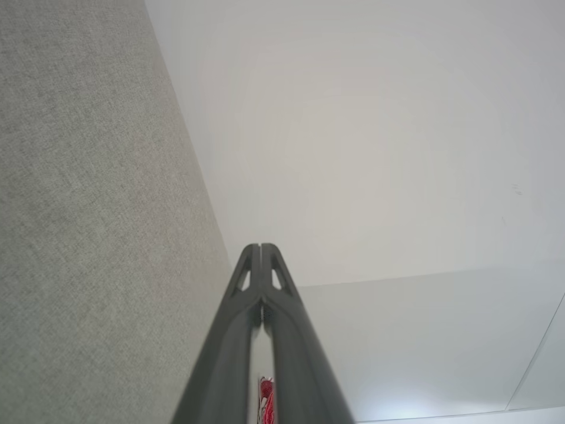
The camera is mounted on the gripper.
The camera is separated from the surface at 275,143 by 0.580 m.
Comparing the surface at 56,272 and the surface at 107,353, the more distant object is the surface at 107,353.
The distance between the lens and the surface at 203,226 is 0.371 m.
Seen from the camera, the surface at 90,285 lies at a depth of 0.173 m.
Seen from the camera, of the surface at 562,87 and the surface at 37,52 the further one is the surface at 562,87.
